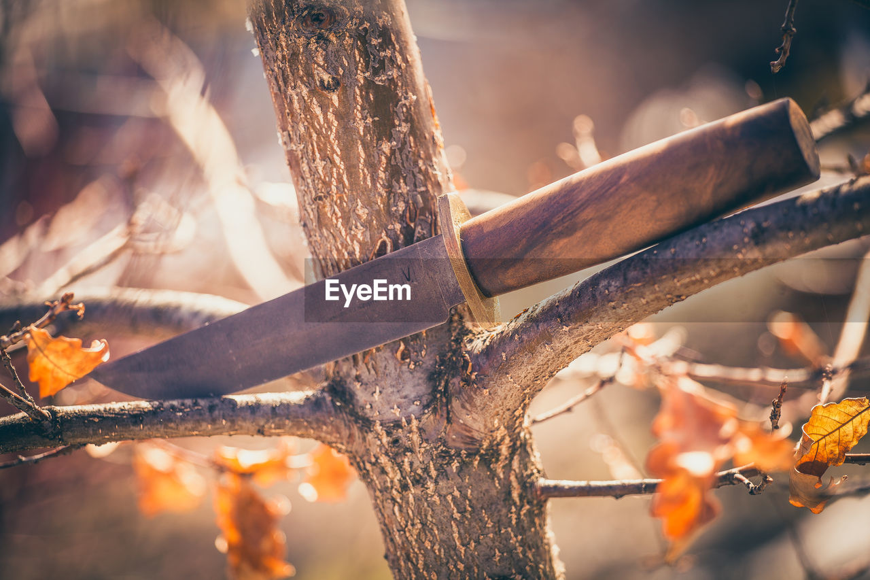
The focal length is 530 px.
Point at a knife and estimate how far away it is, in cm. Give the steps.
Position in the image: (484, 255)
Edges: (109, 386), (808, 135)
Size in the image = √((808 − 109)² + (386 − 135)²) = 743 px
Real size ≈ 25.4 cm
Distance from the camera = focal length × real size ÷ size in the image = 530 × 25.4 ÷ 743 = 18.1 cm
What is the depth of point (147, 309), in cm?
28.3
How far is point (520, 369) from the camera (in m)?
0.181
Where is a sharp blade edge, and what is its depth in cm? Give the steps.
Position in the image: (294, 330)
Edges: (90, 377), (453, 278)
Size in the image = √((453 − 90)² + (377 − 278)²) = 376 px
Real size ≈ 14.8 cm
Distance from the camera = focal length × real size ÷ size in the image = 530 × 14.8 ÷ 376 = 20.9 cm
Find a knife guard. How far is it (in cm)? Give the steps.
Position in the image: (459, 264)
Edges: (441, 195), (488, 328)
Size in the image = √((488 − 441)² + (328 − 195)²) = 141 px
Real size ≈ 4.8 cm
Distance from the camera = focal length × real size ÷ size in the image = 530 × 4.8 ÷ 141 = 18.0 cm
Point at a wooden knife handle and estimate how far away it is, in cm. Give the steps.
Position in the image: (640, 198)
Edges: (468, 263), (810, 132)
Size in the image = √((810 − 468)² + (263 − 132)²) = 366 px
Real size ≈ 11.4 cm
Distance from the camera = focal length × real size ÷ size in the image = 530 × 11.4 ÷ 366 = 16.5 cm
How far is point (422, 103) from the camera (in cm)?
20.3
